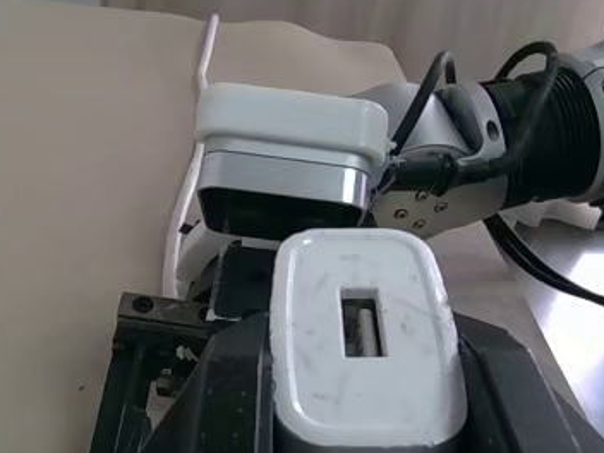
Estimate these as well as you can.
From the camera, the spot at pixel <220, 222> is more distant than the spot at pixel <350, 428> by 103mm.
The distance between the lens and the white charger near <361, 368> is 79mm.
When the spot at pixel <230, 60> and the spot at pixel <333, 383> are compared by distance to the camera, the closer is the spot at pixel <333, 383>.
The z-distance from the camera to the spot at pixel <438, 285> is 90mm.
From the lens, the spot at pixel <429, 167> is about 267mm away.
